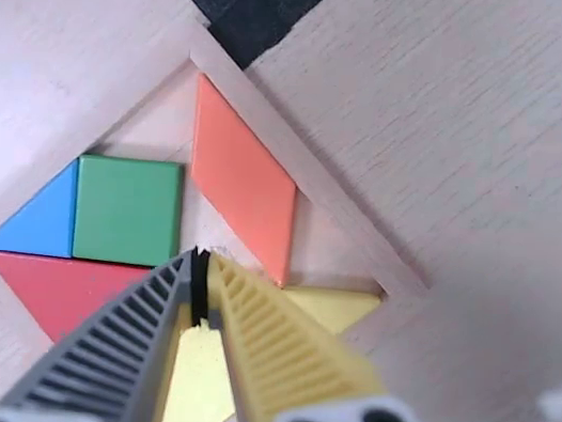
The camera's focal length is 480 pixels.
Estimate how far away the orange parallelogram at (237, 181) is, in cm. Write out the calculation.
Real size: about 2.6 cm
Edge pixels: (211, 204), (270, 155)
Size in the image = sqrt((270 - 211)^2 + (204 - 155)^2) = 77 px
Depth = focal length * real size / size in the image = 480 * 2.6 / 77 = 16.2 cm
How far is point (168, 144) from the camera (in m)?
0.170
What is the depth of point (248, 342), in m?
0.094
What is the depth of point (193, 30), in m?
0.167
